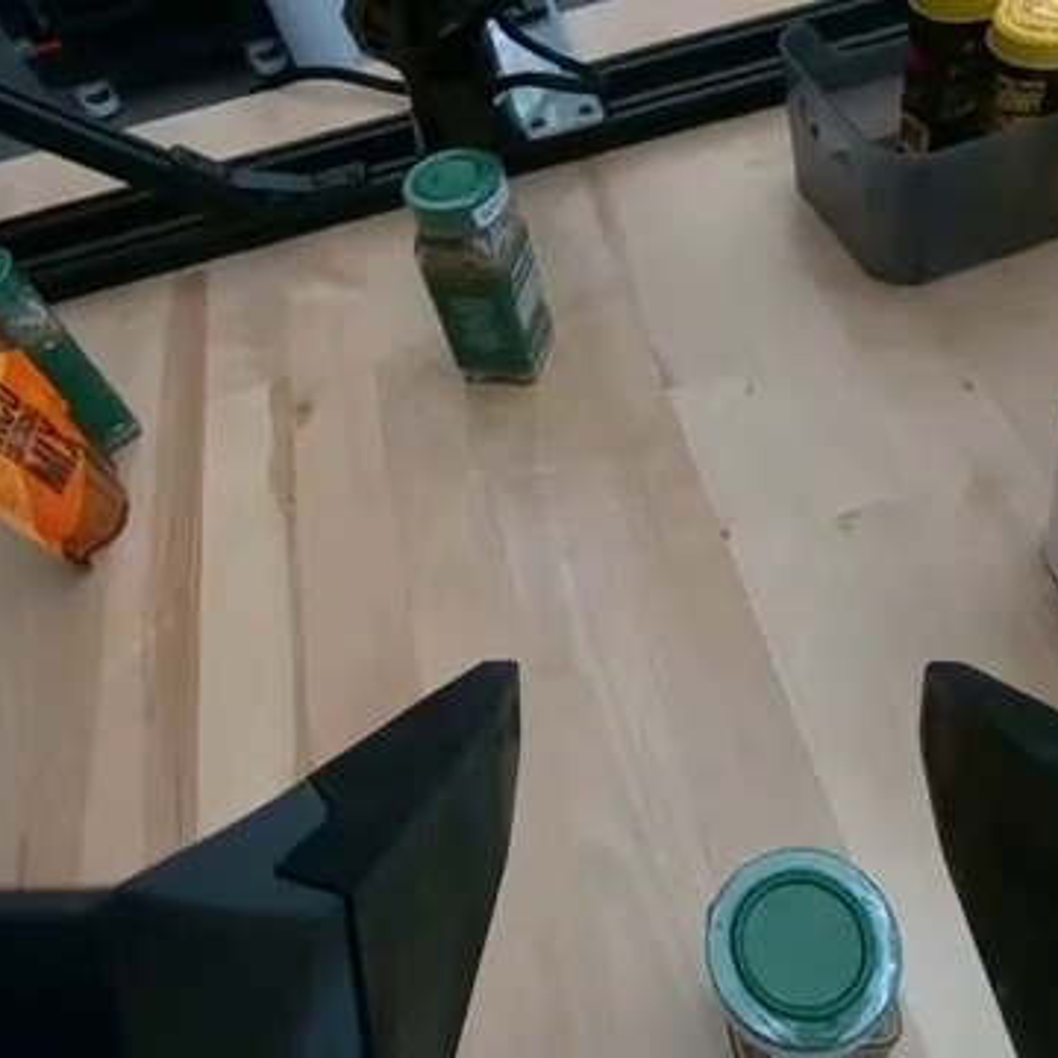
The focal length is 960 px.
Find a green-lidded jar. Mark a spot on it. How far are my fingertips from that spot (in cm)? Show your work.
Where the fingertips would meet: at (723, 694), depth ≈ 10.9 cm
Green-lidded jar: at (797, 924), depth ≈ 22.0 cm
Forward = object depth - fingertip depth = 22.0 - 10.9 = 11.1 cm
Right of the fingertips ≈ 2.8 cm
Down from the fingertips ≈ 7.3 cm
Distance = √(forward² + right² + down²) = √(11.1² + 2.8² + 7.3²) = 13.6 cm
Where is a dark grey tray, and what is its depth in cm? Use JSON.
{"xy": [941, 210], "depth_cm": 44.7}
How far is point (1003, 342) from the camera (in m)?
0.458
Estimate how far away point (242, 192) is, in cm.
55.5
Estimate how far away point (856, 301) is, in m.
0.488
